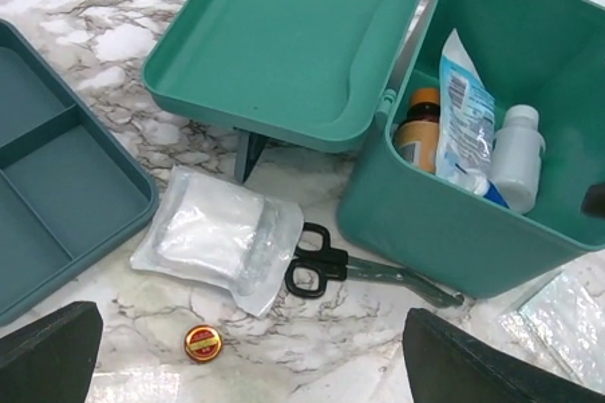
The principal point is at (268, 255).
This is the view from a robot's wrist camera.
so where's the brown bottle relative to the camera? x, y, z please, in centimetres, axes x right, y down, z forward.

(11.5, -9.3, 40.3)

